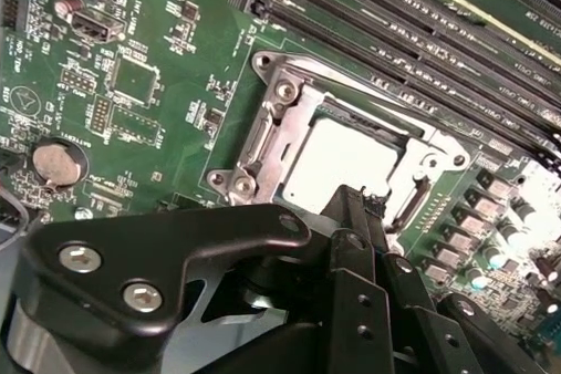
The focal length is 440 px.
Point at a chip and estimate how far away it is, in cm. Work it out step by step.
Pixel: (338, 158)
Opposite edges: (299, 153), (378, 193)
Size in the image = sqrt((378 - 299)^2 + (193 - 153)^2) = 89 px
Real size: about 4.0 cm
Distance = focal length * real size / size in the image = 440 * 4.0 / 89 = 19.8 cm
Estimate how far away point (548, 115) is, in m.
0.18
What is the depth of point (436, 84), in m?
0.18
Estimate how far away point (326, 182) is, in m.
0.19
